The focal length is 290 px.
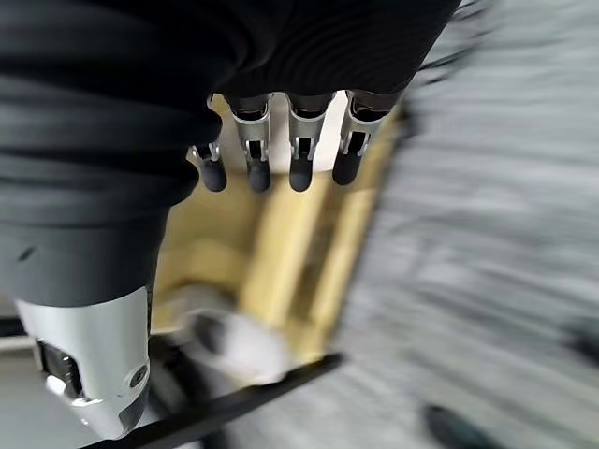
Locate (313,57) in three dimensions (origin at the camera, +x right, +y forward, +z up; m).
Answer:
(0.006, 0.068, 0.042)

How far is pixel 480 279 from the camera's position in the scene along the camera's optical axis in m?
0.618

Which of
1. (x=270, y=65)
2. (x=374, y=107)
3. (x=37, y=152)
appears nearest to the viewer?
(x=37, y=152)

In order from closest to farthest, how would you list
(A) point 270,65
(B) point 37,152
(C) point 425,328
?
(B) point 37,152
(A) point 270,65
(C) point 425,328

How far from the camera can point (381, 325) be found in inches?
29.19

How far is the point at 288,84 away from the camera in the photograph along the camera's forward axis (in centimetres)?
7.9

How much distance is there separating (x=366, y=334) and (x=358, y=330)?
0.022 metres

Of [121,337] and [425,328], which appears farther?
[425,328]

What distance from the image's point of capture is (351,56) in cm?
7.0

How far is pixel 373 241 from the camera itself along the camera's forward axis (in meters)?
0.775

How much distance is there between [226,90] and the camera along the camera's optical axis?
0.079 m

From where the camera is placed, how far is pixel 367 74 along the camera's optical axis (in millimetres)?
77

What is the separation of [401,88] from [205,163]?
10.1 centimetres

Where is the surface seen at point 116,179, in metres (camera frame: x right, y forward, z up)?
(-0.030, 0.052, 0.011)

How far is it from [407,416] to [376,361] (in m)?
0.128

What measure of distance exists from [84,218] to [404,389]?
0.788 meters

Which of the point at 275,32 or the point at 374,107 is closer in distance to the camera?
the point at 275,32

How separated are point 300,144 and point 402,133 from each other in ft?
2.267

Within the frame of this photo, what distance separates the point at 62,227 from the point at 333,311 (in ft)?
2.261

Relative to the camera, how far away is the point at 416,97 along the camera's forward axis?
28.69 inches

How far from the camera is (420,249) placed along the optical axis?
27.51 inches

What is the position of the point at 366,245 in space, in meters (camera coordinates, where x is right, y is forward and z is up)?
(0.217, 0.789, -0.018)

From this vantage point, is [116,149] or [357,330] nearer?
[116,149]
